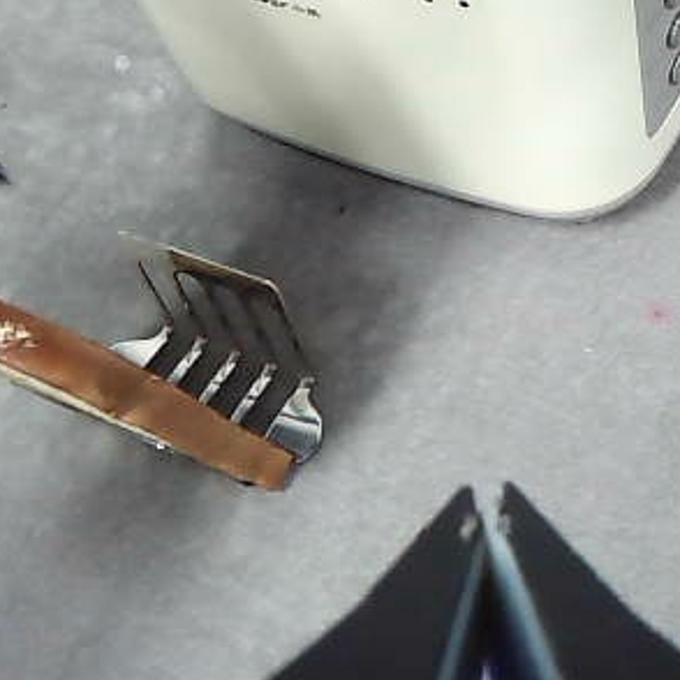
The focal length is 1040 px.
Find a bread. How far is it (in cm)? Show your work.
Position in the image: (35, 350)
Opposite edges: (67, 402), (94, 344)
Apparent size = √((94 - 67)² + (402 - 344)²) = 64 px
Real size ≈ 1.9 cm
Depth = focal length · real size / apparent size = 1040 · 1.9 / 64 = 30.9 cm
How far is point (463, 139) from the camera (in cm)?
41.5
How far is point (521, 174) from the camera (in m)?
0.422
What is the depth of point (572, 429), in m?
0.416
